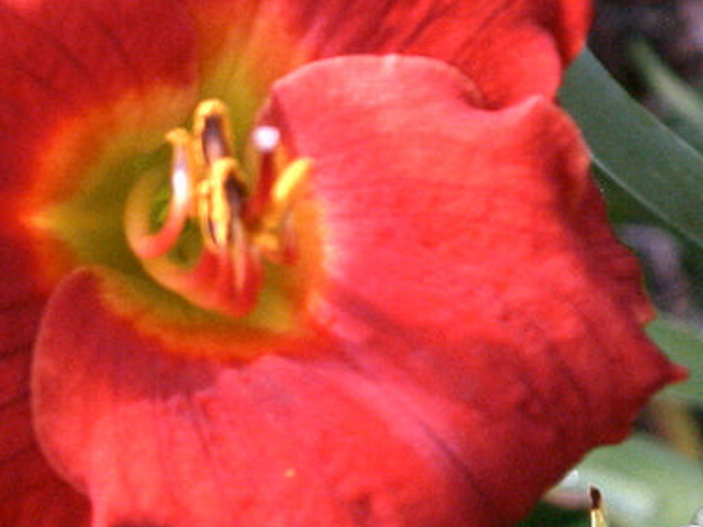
Question: Is the flower center @ (215, 213) more than 1 centimeter in width?
A) Yes
B) No
Answer: A

Question: please estimate depth for the flower center @ (215, 213)
A) 57.7 centimeters
B) 28.5 centimeters
Answer: B

